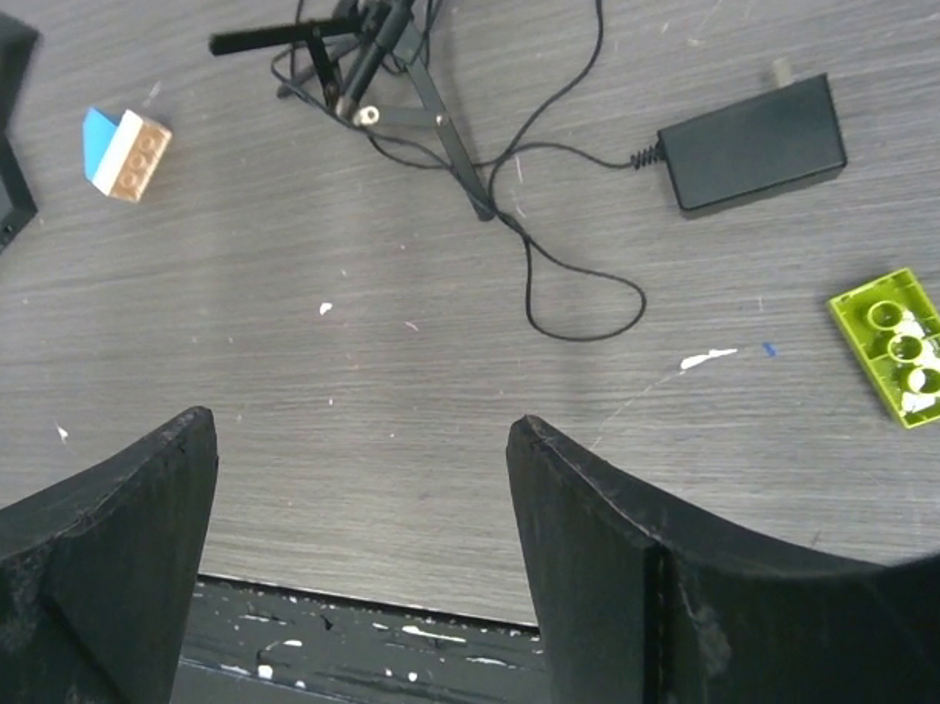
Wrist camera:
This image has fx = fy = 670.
I'd like to know the width of the black power adapter located at (x=754, y=149). Answer in a sentence. -> My estimate is 4.7 centimeters.
What's the depth to the round port located at (x=886, y=312)? Answer in a sentence. -> That's 29.7 centimeters.
Quick one: depth of the black power adapter located at (x=754, y=149)? Tell me briefly. -> Roughly 30.8 centimeters.
